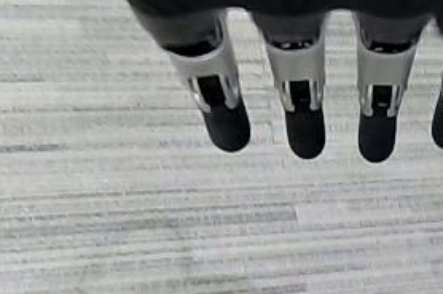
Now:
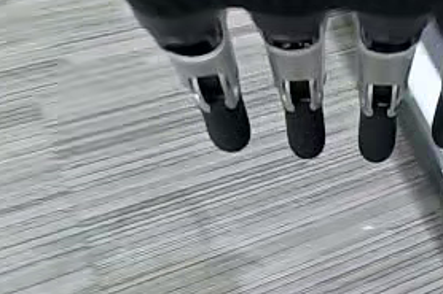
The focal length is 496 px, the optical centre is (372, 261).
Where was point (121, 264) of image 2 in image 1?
hidden
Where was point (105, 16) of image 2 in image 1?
out of view
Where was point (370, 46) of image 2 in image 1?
on the gripper
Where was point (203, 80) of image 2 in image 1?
on the gripper
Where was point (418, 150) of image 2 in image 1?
out of view
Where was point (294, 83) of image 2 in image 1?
on the gripper
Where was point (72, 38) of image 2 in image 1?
out of view
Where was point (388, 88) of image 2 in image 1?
on the gripper
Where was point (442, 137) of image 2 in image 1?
on the gripper
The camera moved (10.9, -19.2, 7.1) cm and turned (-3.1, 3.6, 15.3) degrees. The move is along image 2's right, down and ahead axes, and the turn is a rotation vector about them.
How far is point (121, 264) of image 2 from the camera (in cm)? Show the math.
Match in image 1: hidden, so can't triangulate
Depth by eye ≈ 61.1 cm
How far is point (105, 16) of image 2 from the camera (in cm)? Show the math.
Match in image 1: out of view, so can't triangulate
Depth by eye ≈ 72.5 cm
